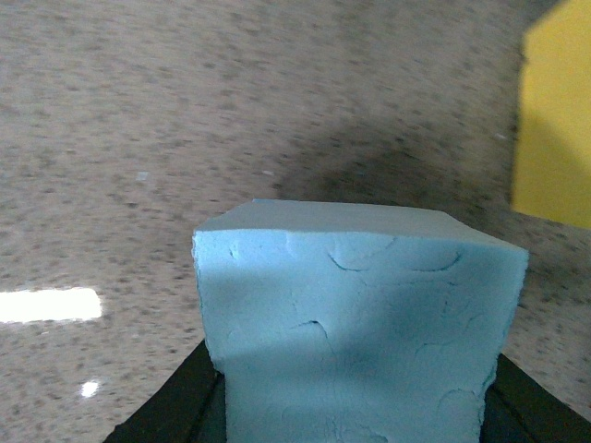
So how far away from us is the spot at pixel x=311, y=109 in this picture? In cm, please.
Approximately 13 cm
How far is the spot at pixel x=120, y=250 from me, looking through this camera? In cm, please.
Approximately 14 cm
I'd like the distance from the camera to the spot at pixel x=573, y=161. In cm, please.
Approximately 10 cm
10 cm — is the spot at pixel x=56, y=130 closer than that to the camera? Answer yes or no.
No
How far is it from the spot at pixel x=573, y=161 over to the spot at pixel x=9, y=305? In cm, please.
Approximately 21 cm
